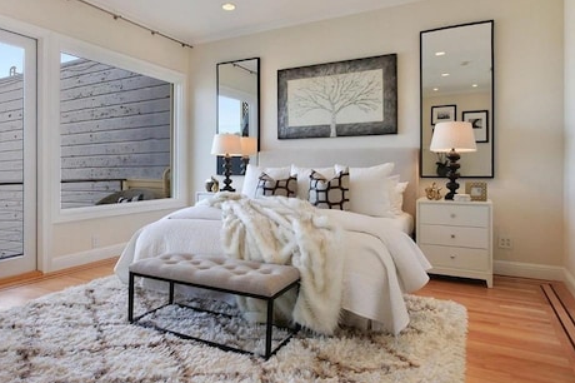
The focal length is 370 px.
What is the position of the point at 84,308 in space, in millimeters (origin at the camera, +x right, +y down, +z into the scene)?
(-1421, 809, 2626)

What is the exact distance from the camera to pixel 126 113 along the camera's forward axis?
4.76 meters

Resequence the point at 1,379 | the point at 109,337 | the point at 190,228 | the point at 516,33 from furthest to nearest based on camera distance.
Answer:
the point at 516,33, the point at 190,228, the point at 109,337, the point at 1,379

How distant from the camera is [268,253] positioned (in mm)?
2289

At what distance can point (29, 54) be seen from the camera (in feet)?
11.2

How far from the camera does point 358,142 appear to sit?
4249 millimetres

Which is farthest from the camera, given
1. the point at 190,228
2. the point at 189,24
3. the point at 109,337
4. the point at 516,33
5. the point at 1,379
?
the point at 189,24

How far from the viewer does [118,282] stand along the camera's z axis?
322cm

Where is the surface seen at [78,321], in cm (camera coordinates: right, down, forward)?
(-134, 82, 241)

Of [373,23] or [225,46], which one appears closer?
[373,23]

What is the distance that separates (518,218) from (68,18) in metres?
4.90

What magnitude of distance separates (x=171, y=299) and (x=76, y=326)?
1.92 ft

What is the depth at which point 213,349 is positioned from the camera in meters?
2.06

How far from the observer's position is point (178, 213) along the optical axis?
301cm

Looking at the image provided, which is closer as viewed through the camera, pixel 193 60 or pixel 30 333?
pixel 30 333

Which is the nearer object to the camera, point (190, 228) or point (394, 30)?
point (190, 228)

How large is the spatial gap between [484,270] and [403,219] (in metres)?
0.81

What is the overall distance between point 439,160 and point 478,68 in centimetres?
97

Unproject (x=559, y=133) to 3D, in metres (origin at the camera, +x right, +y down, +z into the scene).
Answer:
(2.45, -0.53, 3.37)

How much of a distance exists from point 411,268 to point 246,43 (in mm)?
3752

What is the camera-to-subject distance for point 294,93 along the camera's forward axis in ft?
14.9

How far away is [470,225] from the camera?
3334mm

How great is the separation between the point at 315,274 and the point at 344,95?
8.78ft
